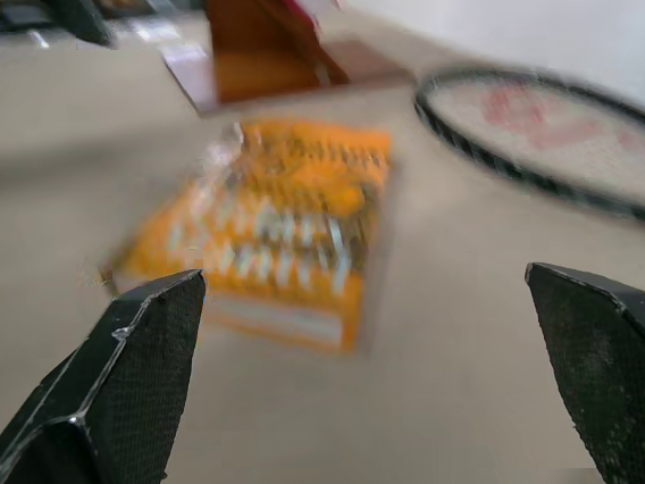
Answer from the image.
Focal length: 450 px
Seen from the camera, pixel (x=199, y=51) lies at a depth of 24 inches.
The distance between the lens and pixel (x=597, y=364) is 3 inches.
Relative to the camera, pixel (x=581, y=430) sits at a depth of 3 inches.
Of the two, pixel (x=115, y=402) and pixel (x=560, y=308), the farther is pixel (x=560, y=308).
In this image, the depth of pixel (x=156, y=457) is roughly 3 inches.
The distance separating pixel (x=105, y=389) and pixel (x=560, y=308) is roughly 3 inches.
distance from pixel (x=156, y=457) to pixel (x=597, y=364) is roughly 3 inches
